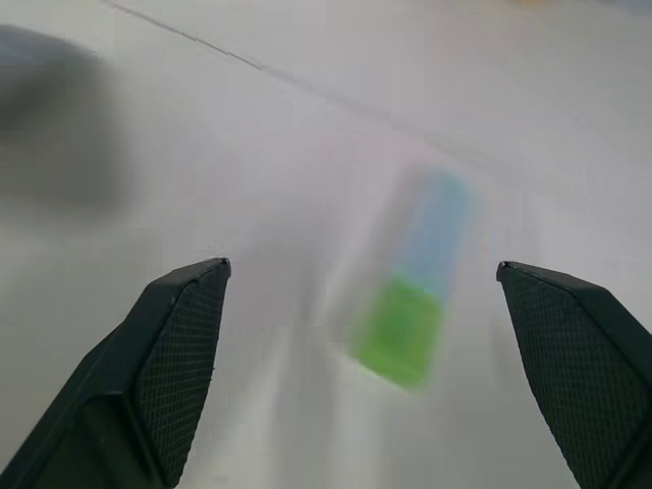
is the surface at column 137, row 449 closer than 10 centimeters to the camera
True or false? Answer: True.
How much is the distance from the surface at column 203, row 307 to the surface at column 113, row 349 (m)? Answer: Straight line: 0.023 meters.
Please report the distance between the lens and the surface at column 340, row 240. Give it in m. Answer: 0.177 meters, roughly.
